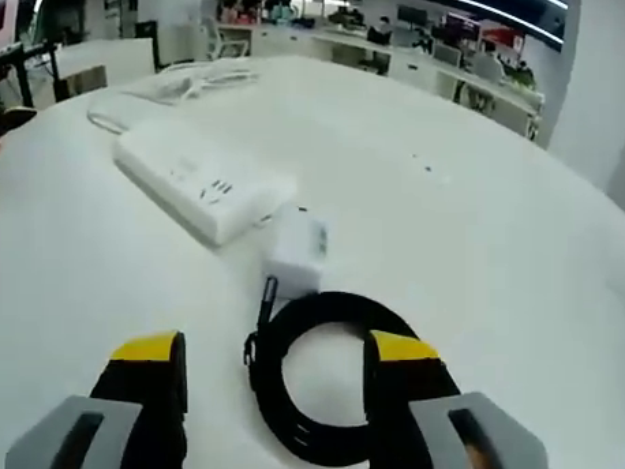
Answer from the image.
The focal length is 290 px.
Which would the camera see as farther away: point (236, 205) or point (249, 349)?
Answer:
The more distant is point (236, 205).
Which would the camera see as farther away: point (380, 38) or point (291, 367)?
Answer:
The more distant is point (380, 38).
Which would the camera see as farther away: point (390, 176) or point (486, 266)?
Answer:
The more distant is point (390, 176).
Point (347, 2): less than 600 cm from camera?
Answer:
Yep
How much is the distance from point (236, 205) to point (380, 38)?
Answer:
I get 305.4 cm.
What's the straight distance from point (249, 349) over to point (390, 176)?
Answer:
They're about 25.2 cm apart.
